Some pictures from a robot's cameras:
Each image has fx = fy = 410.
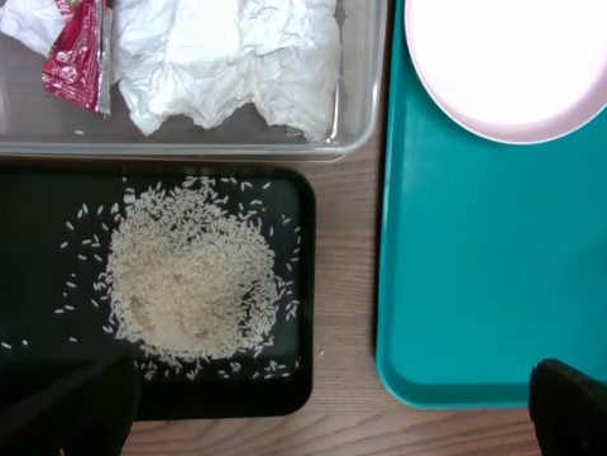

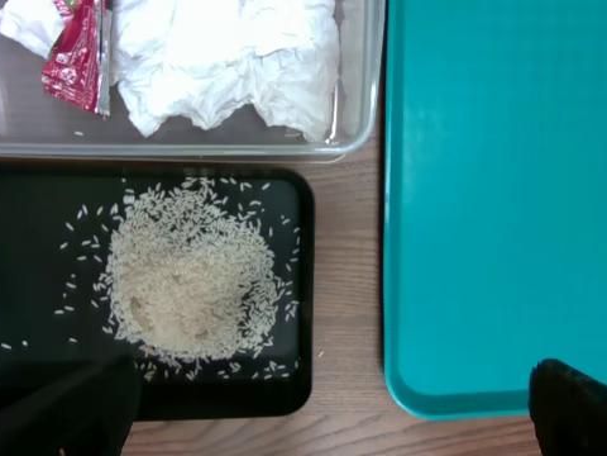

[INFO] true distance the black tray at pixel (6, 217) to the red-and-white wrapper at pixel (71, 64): 13.7 centimeters
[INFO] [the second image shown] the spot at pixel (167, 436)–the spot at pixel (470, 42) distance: 40.8 centimeters
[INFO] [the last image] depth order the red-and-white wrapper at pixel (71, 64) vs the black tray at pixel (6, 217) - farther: the black tray
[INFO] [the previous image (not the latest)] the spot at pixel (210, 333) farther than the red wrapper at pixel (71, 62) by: 7.7 centimeters
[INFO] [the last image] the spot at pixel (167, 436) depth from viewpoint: 35.6 centimeters
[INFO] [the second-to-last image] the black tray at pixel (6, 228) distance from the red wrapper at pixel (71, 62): 14.4 centimeters
